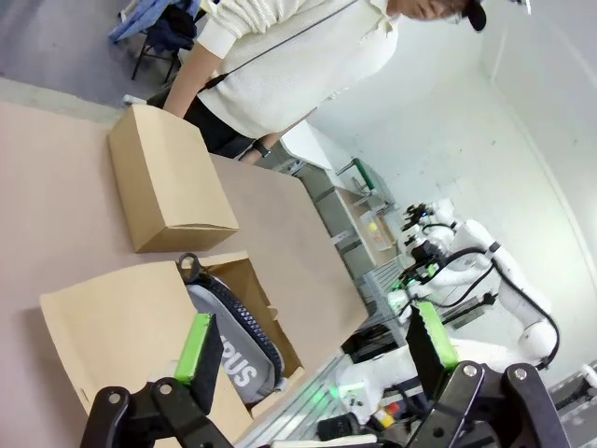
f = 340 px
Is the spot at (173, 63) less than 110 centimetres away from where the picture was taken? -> nope
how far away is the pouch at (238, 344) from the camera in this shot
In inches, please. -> 19.1 inches
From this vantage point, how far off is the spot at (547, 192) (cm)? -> 266.6 centimetres
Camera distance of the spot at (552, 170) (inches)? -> 104.8 inches
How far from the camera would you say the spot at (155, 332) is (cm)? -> 36.4 centimetres
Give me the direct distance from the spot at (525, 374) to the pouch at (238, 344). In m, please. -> 0.455 metres
